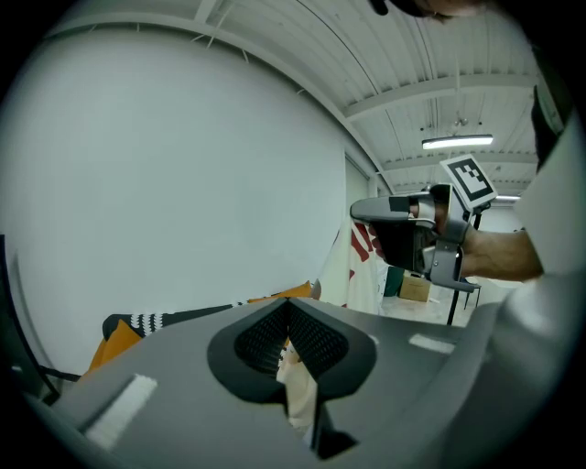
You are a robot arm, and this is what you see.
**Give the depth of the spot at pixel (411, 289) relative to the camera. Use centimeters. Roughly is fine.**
roughly 203 cm

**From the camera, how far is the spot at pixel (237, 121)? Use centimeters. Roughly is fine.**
roughly 75 cm

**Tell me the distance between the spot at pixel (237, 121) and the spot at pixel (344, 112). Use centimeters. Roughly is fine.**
roughly 143 cm

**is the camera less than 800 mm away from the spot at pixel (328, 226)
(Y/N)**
N

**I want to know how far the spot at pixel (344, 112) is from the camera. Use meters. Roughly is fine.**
roughly 1.35 m

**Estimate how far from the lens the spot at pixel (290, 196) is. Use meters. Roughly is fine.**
roughly 1.09 m

